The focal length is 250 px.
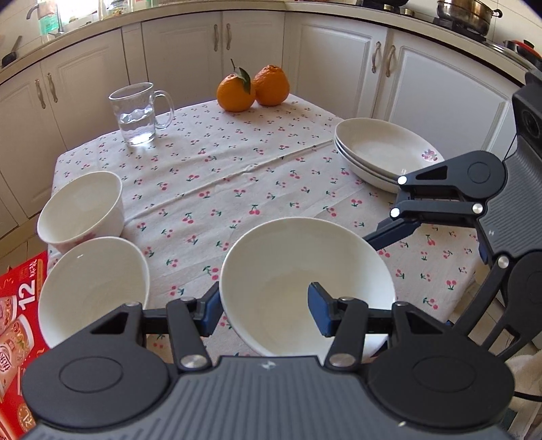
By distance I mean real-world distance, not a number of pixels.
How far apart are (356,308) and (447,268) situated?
0.218m

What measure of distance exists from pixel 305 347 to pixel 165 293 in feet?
0.439

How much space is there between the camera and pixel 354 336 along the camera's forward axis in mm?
71

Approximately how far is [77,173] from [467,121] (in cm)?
110.0

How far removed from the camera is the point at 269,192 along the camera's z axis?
0.995ft

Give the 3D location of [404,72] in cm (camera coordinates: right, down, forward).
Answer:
(52.2, -59.7, 72.9)

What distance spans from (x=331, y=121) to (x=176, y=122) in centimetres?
30.5

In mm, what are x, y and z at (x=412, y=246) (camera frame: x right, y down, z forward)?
(166, 22, 256)

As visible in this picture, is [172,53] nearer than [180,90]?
Yes

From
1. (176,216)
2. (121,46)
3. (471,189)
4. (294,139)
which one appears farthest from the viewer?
(121,46)

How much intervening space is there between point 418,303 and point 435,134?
86.1 cm

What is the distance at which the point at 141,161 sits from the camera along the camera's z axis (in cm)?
34.7

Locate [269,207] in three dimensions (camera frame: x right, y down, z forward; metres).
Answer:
(0.001, -0.022, 0.288)

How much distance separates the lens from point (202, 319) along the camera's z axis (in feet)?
0.329

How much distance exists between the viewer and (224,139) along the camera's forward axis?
393 millimetres

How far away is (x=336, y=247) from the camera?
175 millimetres

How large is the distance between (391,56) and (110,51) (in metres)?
1.127

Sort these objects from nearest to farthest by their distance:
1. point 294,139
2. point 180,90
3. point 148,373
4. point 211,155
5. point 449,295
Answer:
point 148,373
point 449,295
point 211,155
point 294,139
point 180,90

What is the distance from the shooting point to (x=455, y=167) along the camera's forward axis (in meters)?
0.134

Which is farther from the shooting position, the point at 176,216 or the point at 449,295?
the point at 176,216

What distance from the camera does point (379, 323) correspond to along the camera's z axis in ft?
0.295

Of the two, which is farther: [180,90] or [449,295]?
[180,90]

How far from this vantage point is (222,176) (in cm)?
32.5
